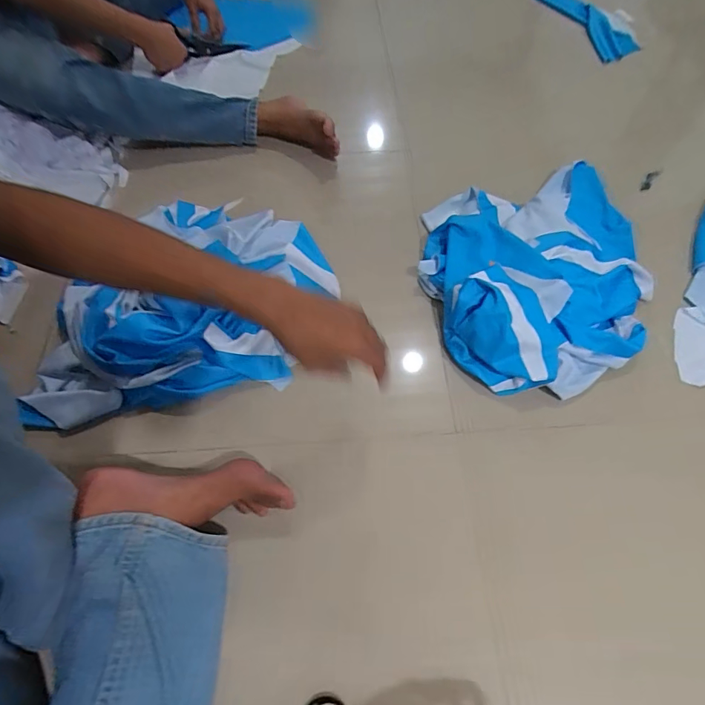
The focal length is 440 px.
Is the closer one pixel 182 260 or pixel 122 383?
pixel 182 260

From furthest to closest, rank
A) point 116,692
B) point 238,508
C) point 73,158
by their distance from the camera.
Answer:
point 73,158 → point 238,508 → point 116,692

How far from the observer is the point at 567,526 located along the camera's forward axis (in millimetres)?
555

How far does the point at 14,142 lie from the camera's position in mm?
926

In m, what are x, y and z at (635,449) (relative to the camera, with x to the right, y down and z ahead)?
(0.364, 0.124, 0.570)

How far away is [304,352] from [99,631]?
1.051ft

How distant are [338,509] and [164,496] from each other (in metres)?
0.21

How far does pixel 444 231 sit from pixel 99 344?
53.0 cm

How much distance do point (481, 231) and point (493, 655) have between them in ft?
1.85

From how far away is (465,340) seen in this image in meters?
0.62

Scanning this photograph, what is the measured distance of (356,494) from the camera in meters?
0.58

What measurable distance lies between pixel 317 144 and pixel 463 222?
364 millimetres

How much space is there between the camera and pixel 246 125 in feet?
2.92

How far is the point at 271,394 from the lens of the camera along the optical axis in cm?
63.6

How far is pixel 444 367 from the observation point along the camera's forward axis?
2.126 ft

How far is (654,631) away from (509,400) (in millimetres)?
300

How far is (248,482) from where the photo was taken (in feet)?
1.65

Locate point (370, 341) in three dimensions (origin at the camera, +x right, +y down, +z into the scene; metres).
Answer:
(0.019, -0.011, 0.464)

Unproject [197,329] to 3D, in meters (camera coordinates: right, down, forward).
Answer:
(-0.215, -0.031, 0.613)

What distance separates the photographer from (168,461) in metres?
0.59

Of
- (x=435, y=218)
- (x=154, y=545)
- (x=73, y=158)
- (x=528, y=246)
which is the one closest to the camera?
(x=154, y=545)

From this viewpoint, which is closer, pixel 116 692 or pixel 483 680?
pixel 116 692

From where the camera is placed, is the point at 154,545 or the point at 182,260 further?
the point at 154,545
